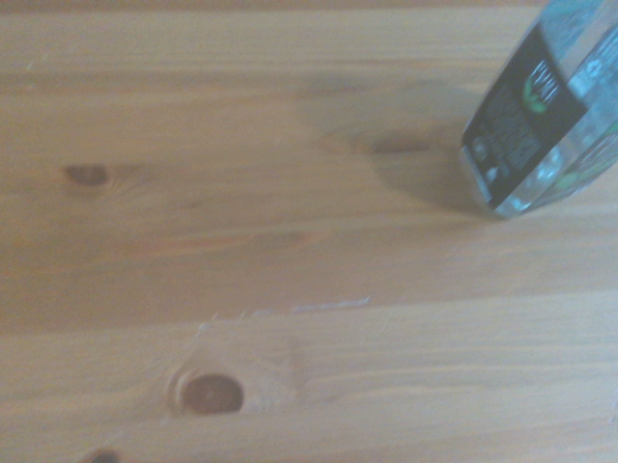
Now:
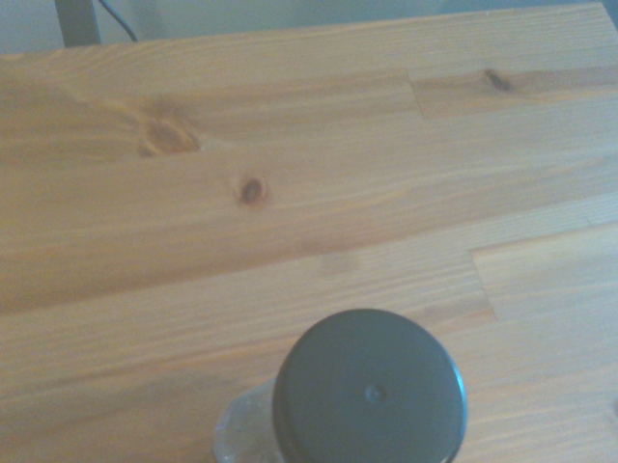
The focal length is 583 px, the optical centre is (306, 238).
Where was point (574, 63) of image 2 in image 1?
out of view
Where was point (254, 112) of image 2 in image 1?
out of view
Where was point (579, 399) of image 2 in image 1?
out of view
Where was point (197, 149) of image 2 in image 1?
out of view
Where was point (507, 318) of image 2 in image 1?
out of view
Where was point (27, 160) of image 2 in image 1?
out of view
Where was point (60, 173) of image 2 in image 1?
out of view
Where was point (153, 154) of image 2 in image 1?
out of view
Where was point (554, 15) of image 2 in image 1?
out of view
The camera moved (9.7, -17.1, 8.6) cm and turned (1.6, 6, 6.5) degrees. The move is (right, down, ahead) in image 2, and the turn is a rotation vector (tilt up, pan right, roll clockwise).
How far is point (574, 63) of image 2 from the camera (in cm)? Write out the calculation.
In image 1: out of view, so can't triangulate
Depth ≈ 43.3 cm
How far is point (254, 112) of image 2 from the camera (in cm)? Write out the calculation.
In image 1: out of view, so can't triangulate
Depth ≈ 37.5 cm
